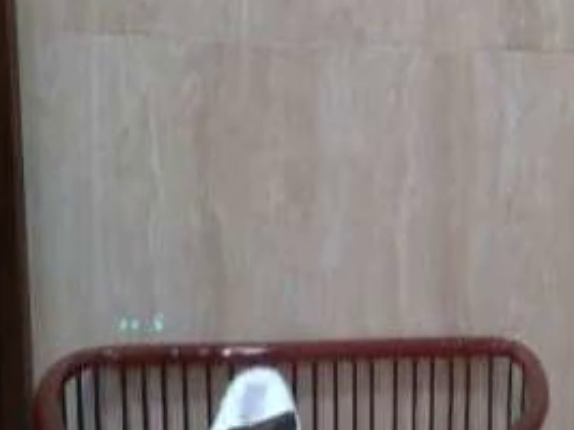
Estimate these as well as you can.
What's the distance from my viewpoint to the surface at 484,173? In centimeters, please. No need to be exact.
Relative to the camera, the surface at 484,173 sits at a depth of 62 centimetres.
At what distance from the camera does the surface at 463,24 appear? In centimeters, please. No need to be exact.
Looking through the camera, the surface at 463,24 is about 60 centimetres away.
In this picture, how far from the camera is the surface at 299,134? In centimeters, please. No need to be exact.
The distance between the lens and the surface at 299,134 is 62 centimetres.
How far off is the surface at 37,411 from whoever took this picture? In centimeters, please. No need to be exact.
Seen from the camera, the surface at 37,411 lies at a depth of 55 centimetres.
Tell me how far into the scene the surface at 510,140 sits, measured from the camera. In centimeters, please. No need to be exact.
The estimated depth of the surface at 510,140 from the camera is 61 centimetres.
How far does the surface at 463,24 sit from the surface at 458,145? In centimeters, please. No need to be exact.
The direct distance between the surface at 458,145 and the surface at 463,24 works out to 8 centimetres.
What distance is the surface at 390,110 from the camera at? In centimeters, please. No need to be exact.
Looking through the camera, the surface at 390,110 is about 61 centimetres away.
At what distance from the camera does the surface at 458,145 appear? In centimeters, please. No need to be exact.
The distance between the lens and the surface at 458,145 is 61 centimetres.
